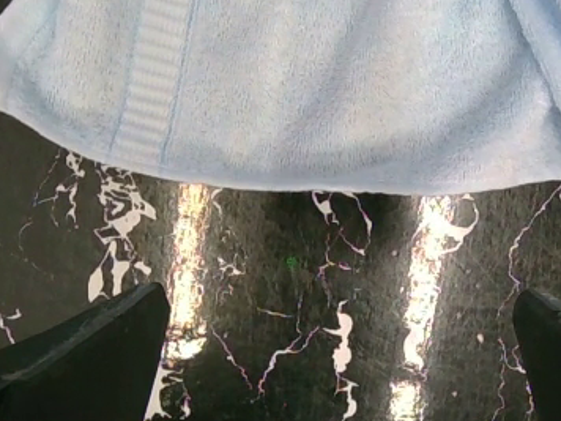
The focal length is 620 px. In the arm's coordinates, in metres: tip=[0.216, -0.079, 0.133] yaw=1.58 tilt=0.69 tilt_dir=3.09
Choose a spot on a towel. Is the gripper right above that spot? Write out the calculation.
Towel: pixel (394, 16)
Where the gripper would land: (331, 217)
Offset right in the picture: about 0.025 m
Offset up in the picture: about 0.084 m
Picture right, in the arm's axes = (cos(yaw), sin(yaw)) = (cos(1.58), sin(1.58)) = (-0.009, 1.000)
Picture up, in the arm's axes = (-sin(yaw), cos(yaw)) = (-1.000, -0.009)
Move = offset right * picture right + offset up * picture up = 0.025 * (-0.009, 1.000) + 0.084 * (-1.000, -0.009) = (-0.084, 0.024) m
Goal = tip + move = (0.216, -0.079) + (-0.084, 0.024) = (0.132, -0.055) m
Distance to move = sqrt((-0.084)^2 + 0.024^2) = 0.087 m
Lined up (within 0.02 m)? 0.087 >= 0.02, so no
